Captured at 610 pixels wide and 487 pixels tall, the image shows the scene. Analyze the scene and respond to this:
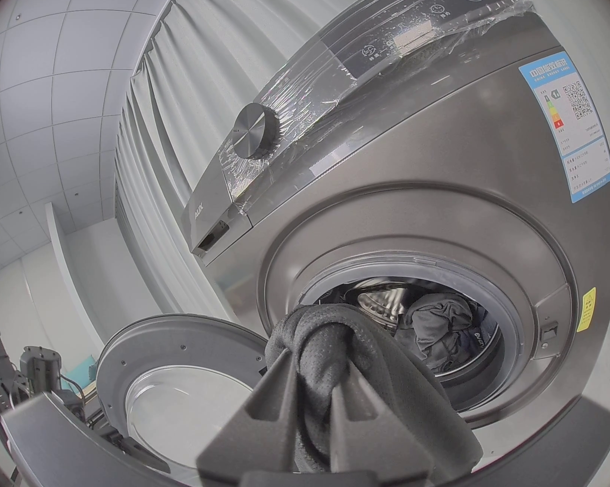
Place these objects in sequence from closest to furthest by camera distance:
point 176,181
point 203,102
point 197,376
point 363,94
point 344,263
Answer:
point 363,94
point 344,263
point 197,376
point 203,102
point 176,181

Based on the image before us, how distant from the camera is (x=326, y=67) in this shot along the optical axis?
129 mm

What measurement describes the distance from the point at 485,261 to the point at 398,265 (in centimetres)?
8.2

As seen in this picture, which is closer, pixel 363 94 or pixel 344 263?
pixel 363 94

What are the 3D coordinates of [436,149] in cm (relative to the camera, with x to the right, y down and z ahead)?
(9.7, -7.0, 11.7)

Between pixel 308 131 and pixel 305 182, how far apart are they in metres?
0.048

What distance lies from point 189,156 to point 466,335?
150.6cm

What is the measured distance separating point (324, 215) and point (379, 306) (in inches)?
17.70

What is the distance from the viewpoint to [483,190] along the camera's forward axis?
0.363 feet

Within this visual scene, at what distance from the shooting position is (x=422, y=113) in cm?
11.2

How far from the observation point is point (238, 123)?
18.7cm

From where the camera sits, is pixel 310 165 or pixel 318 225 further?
pixel 318 225

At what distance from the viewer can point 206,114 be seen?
0.897 meters

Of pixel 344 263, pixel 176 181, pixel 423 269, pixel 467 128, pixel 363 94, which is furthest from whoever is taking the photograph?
pixel 176 181

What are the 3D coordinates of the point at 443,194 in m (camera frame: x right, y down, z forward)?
(0.109, -0.039, 0.130)

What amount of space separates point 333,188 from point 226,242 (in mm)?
199

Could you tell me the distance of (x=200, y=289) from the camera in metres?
1.276

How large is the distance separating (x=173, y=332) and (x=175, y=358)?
4.8 centimetres

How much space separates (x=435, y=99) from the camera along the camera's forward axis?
0.102 meters

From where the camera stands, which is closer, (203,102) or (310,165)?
(310,165)

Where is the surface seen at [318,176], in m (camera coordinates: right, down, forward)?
(0.013, -0.062, 0.175)

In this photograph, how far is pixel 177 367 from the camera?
0.258m

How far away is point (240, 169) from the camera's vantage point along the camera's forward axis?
21.7cm
